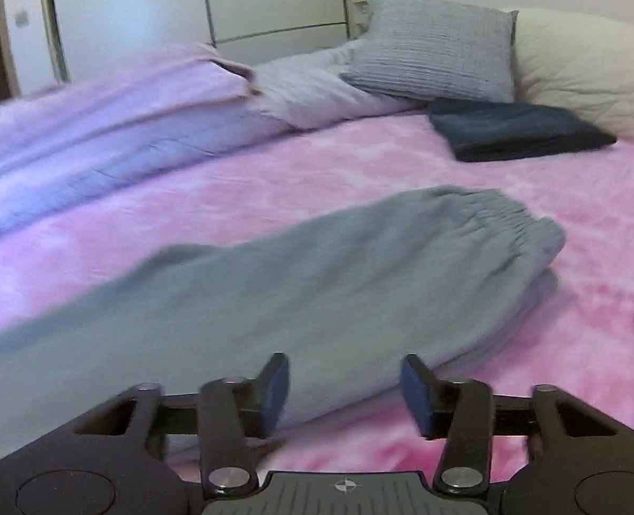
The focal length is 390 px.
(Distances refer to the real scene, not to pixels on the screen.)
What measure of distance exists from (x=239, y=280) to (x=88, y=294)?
193 mm

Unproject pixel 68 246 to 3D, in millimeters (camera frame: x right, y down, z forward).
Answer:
(-416, -21, 570)

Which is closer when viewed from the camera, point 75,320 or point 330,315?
point 330,315

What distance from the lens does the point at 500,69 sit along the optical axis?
2.533 feet

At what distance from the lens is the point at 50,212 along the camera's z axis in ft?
2.376

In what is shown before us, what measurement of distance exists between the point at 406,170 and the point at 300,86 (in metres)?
0.387

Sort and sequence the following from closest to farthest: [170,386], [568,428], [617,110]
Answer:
[568,428] < [170,386] < [617,110]

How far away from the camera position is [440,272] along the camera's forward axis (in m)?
0.307

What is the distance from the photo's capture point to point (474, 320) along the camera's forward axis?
25.8 centimetres

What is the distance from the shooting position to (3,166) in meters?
0.659

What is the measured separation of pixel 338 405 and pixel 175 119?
692 mm

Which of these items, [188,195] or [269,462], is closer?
[269,462]

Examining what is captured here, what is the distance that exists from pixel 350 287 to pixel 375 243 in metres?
0.051

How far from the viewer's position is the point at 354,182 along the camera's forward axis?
0.573 meters

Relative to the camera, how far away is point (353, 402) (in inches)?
9.12

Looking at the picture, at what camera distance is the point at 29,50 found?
4.933 feet

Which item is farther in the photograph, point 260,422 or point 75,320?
point 75,320

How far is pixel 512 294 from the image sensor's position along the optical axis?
25.9 centimetres

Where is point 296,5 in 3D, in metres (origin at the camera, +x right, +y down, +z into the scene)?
(-0.124, -1.365, 1.835)

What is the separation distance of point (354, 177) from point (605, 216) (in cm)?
36.1

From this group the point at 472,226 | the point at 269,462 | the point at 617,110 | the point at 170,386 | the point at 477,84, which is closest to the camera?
the point at 269,462

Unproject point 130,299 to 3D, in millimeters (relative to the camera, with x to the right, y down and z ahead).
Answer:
(-197, 43, 383)

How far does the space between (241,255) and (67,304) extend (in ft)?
0.729
